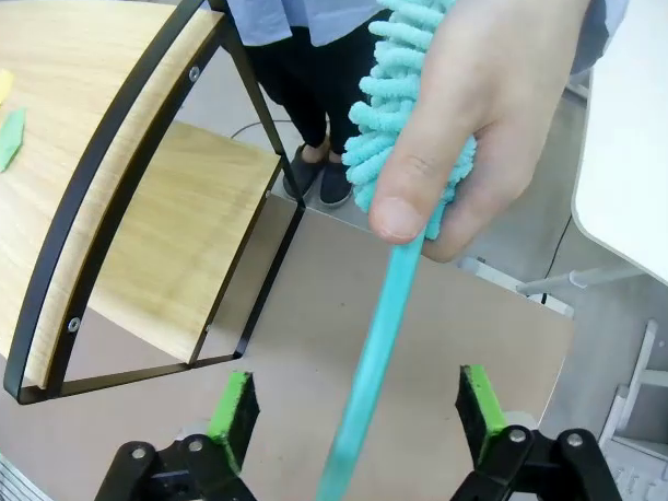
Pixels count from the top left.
The depth at the spot at (637, 229) is 437 mm.
Comparing the spot at (108, 489) and the spot at (388, 408), the smaller distance from the camera belongs to the spot at (108, 489).
The camera sees the spot at (609, 108) at a depth of 465 mm.
The camera's distance to the spot at (572, 395) comes out to 1220 mm.
In this image, the depth of the spot at (605, 349) is roughly 1229 mm.
